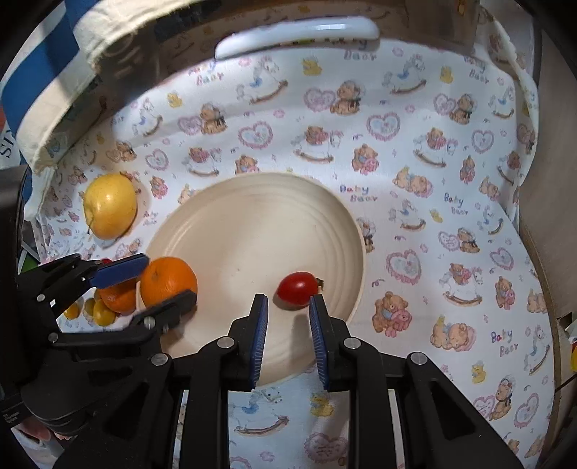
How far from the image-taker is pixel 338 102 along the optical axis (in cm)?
17.2

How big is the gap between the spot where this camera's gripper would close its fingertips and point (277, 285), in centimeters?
4.1

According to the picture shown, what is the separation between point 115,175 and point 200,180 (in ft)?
0.419

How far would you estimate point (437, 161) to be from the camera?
0.192 metres

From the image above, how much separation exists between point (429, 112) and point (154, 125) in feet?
0.945

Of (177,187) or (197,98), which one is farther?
(177,187)

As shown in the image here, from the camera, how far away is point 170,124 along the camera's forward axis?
186mm

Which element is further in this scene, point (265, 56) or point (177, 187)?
point (177, 187)

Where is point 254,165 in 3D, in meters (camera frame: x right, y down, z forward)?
(-0.038, -0.088, 0.237)

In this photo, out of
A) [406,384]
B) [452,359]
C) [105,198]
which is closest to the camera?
[406,384]

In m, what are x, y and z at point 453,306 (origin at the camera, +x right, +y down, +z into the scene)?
(0.138, 0.052, 0.141)

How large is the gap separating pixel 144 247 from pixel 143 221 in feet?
0.174

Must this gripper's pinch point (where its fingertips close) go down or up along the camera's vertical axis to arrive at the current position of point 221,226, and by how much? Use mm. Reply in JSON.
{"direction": "up", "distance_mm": 54}

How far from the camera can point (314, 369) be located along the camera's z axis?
133mm

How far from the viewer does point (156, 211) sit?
0.867 ft

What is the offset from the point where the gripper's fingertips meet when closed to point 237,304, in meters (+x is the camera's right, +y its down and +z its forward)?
(-0.041, 0.011, 0.037)

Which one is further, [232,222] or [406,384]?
[232,222]

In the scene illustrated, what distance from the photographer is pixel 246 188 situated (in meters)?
0.218

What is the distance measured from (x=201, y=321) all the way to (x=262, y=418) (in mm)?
90

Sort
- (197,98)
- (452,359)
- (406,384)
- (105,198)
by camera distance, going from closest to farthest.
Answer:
(406,384)
(452,359)
(197,98)
(105,198)

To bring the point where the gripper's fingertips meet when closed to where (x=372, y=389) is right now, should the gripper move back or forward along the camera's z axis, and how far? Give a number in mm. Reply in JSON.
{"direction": "back", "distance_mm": 77}

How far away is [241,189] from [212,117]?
0.270 ft

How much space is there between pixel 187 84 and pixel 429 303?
0.939 feet

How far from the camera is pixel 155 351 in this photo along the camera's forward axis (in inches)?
3.63

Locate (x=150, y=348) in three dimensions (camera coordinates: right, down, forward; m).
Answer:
(-0.073, 0.055, 0.090)

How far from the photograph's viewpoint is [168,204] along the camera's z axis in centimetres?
26.3

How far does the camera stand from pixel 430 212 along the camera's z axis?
0.207 metres
